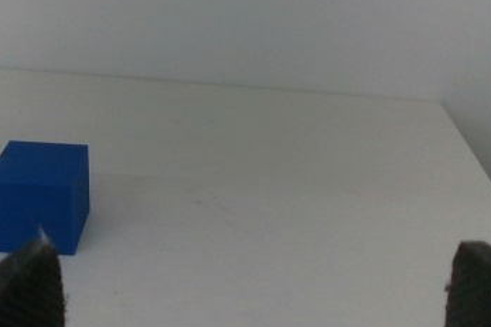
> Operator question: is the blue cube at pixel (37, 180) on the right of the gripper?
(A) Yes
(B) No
B
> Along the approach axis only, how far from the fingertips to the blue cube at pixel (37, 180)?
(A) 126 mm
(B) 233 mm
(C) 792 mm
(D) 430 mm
B
